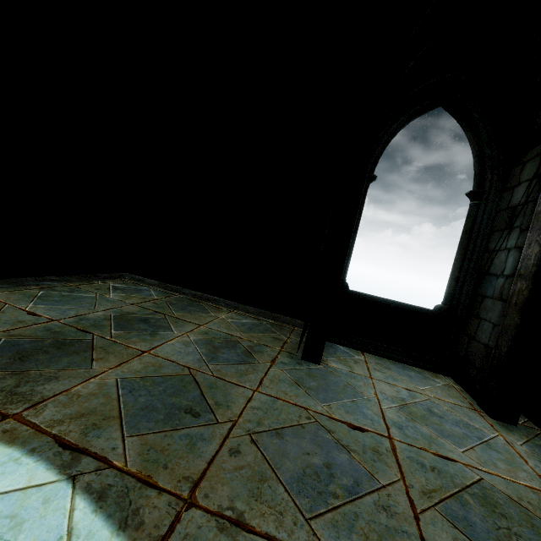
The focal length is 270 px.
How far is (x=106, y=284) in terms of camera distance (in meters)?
5.03

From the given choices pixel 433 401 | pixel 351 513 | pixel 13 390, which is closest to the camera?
pixel 351 513

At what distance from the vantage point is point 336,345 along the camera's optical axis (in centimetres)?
448

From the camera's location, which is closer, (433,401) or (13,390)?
(13,390)

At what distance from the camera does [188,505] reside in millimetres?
1340

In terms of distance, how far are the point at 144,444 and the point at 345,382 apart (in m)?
2.23

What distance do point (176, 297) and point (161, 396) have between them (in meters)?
3.30

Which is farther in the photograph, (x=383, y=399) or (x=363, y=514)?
(x=383, y=399)

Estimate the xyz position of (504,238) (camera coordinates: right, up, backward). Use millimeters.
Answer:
(3146, 427, -3641)

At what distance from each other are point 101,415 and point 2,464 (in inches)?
20.0

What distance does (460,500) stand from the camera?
1.77 meters

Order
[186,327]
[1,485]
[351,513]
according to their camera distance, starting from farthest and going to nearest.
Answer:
[186,327] > [351,513] > [1,485]

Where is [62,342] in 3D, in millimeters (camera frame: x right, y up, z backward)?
(-2006, -699, -2615)

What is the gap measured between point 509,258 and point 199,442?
4.12 metres

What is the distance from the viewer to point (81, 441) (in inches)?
61.7

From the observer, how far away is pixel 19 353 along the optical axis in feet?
7.48

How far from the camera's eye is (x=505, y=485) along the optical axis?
2.00 m

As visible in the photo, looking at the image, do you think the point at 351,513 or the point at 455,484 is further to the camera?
the point at 455,484

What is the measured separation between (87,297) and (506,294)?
18.7 feet

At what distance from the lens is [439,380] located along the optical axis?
3904mm

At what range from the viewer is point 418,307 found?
171 inches

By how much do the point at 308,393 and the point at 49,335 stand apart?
266 centimetres

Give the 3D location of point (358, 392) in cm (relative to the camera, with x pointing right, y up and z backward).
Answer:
(97, -134, -296)
